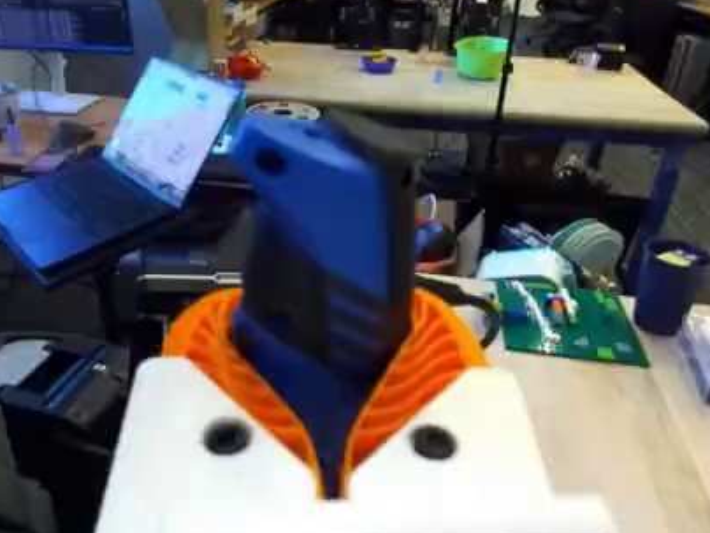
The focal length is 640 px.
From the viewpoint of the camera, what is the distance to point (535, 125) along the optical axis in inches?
93.93

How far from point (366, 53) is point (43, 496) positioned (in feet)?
9.914

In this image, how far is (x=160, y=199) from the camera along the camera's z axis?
3.536 feet

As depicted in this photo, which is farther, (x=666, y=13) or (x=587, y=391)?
(x=666, y=13)

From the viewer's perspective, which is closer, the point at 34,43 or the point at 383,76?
the point at 34,43

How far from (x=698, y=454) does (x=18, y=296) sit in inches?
94.87

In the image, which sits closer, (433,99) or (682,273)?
(682,273)

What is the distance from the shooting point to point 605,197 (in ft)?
8.109

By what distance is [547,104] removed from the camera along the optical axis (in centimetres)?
248.5

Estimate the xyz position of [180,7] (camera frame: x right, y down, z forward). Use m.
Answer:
(-0.636, -0.940, 2.284)

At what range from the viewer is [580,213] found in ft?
8.191

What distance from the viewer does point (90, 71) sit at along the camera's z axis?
2308 mm

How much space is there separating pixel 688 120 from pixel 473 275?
163.3cm

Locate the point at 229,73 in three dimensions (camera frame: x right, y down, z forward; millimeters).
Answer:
(-484, -745, 2437)

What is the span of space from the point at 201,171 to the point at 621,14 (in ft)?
20.285

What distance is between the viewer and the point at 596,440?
658 millimetres

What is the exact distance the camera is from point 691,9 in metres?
5.482
